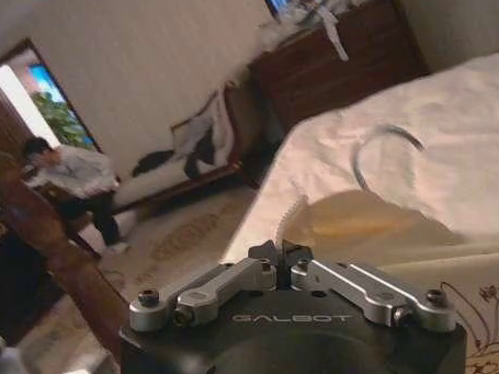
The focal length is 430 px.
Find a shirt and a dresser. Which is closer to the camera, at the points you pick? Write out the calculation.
Shirt: pixel (83, 173), depth ≈ 377.9 cm
Dresser: pixel (303, 77), depth ≈ 323.2 cm
Comparison: 323.2 < 377.9
Answer: dresser
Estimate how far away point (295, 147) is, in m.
1.61
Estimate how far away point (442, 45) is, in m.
3.35
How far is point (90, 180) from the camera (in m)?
3.81
